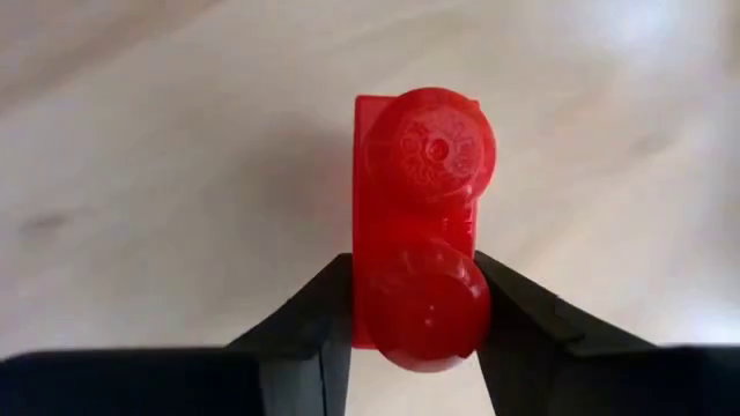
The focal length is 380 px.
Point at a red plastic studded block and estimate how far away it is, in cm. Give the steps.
Position in the image: (424, 148)
Edges: (418, 370), (426, 88)
Apparent size = √((426 − 418)² + (370 − 88)²) = 282 px
Real size ≈ 5.8 cm
Distance = focal length × real size ÷ apparent size = 380 × 5.8 ÷ 282 = 7.8 cm
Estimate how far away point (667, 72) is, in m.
0.172
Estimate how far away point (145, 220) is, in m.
0.111
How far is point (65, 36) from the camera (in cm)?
10.5
